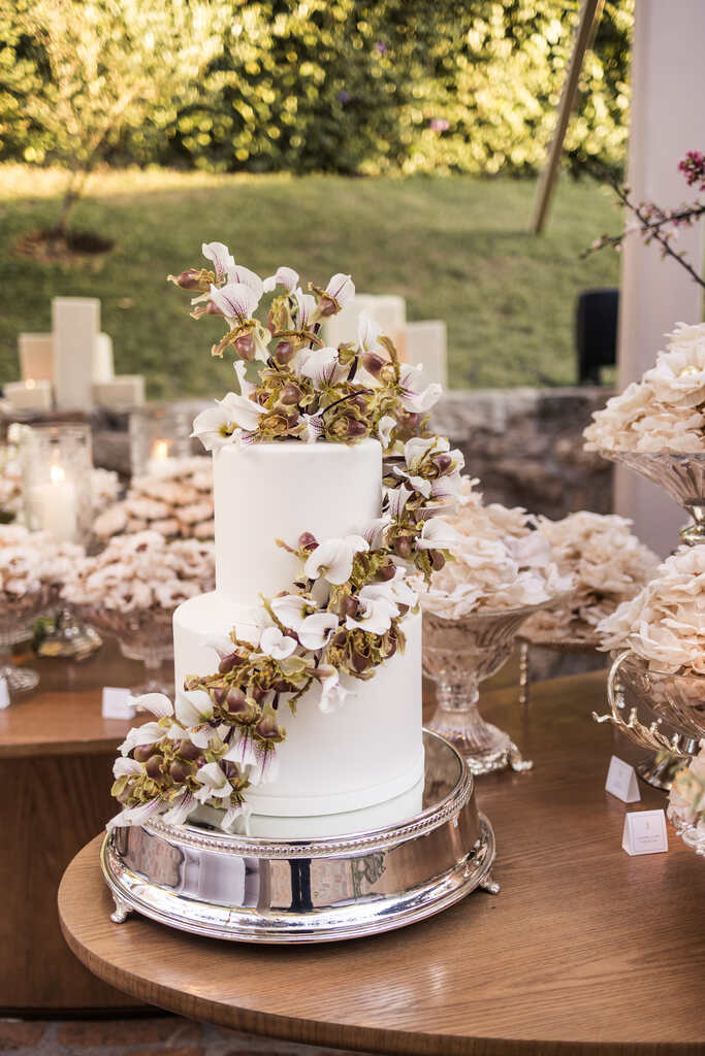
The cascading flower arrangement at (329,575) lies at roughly 124.4 centimeters from the camera.
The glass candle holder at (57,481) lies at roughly 208.1 centimeters from the camera.
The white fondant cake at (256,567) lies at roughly 130.7 centimeters from the camera.
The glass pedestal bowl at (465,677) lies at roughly 160.6 centimeters from the camera.
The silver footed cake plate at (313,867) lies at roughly 124.4 centimeters from the camera.
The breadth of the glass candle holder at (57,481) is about 9.6 centimeters.
